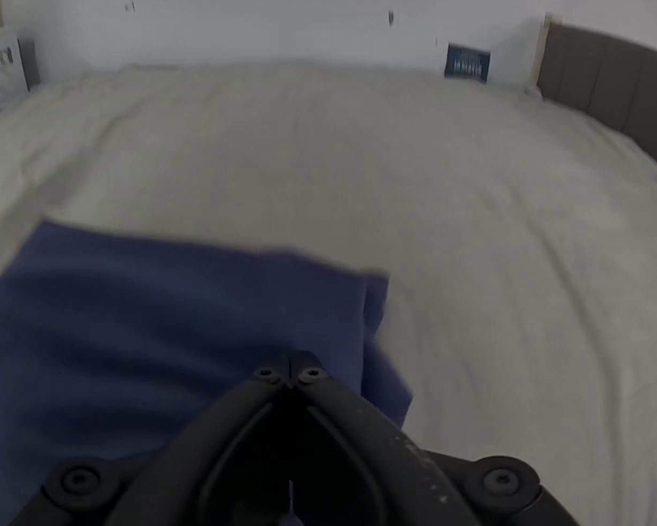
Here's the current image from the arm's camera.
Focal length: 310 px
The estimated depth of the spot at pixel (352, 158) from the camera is 31.3 cm.
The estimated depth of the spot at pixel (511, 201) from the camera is 28.6 cm.
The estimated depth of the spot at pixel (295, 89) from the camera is 50.9 cm.
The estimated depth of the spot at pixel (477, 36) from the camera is 81.6 cm.
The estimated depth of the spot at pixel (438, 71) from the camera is 92.3 cm.
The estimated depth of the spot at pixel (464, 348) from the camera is 17.2 cm.
